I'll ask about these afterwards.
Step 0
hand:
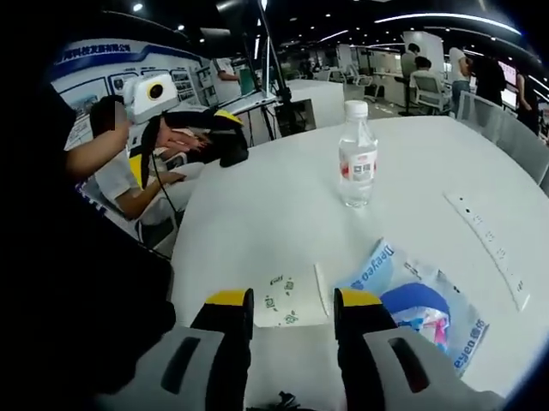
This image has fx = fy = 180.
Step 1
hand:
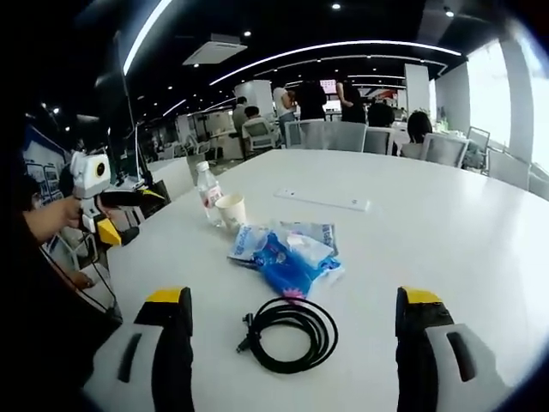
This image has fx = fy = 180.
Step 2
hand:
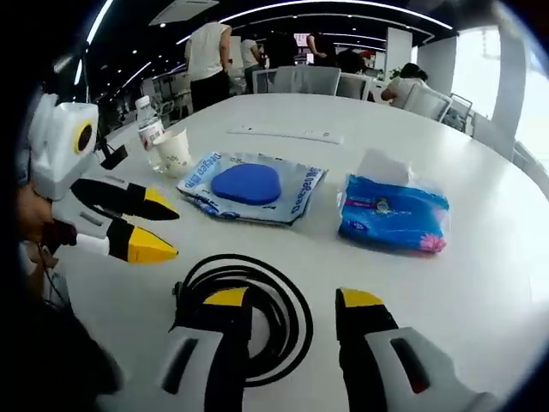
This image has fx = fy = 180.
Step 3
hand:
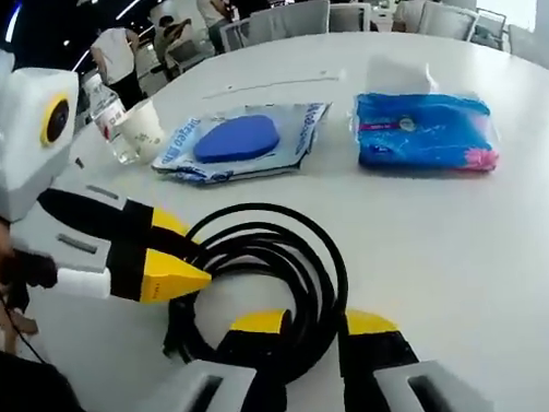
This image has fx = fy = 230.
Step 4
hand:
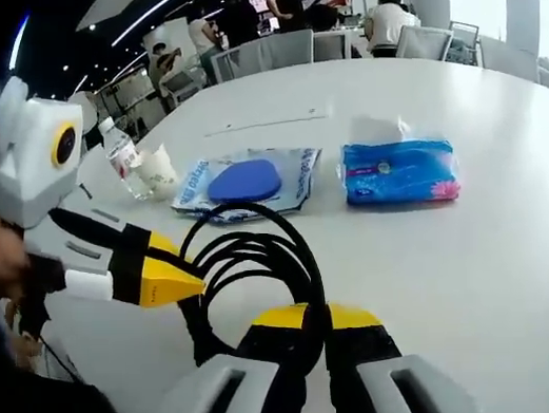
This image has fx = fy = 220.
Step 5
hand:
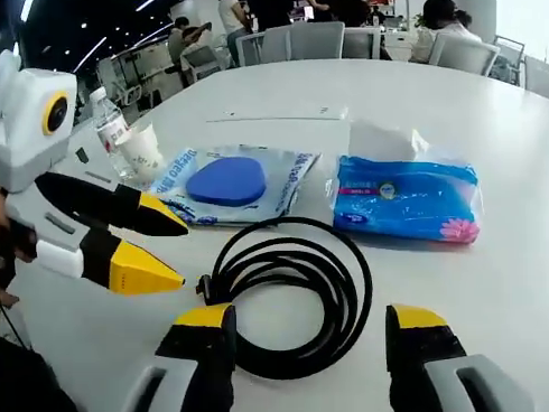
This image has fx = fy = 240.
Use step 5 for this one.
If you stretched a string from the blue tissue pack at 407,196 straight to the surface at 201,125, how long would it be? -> 45.4 cm
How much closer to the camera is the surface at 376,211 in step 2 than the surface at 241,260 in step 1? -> 16.2 cm
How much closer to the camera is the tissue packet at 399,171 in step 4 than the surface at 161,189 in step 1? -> 162.2 cm
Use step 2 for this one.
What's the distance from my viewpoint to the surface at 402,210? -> 17.9 cm
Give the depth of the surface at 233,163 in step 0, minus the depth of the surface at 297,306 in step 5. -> 37.6 cm
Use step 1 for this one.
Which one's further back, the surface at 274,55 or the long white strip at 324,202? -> the surface at 274,55
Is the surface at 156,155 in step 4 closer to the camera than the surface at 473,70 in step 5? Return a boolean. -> true
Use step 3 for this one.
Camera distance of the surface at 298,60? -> 49.4 cm
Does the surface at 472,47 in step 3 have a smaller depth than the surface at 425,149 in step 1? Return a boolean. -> true
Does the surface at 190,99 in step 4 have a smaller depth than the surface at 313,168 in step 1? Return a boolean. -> false
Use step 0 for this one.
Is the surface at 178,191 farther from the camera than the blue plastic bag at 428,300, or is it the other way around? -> the surface at 178,191
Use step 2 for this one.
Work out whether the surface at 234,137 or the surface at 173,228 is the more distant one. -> the surface at 234,137
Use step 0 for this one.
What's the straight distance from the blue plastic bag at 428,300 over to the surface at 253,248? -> 27.9 cm
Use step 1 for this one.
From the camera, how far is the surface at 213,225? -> 50.2 cm
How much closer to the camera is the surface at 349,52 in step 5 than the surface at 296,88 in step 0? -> 76.3 cm
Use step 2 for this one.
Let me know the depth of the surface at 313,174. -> 26.0 cm
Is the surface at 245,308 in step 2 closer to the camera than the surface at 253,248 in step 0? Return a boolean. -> true
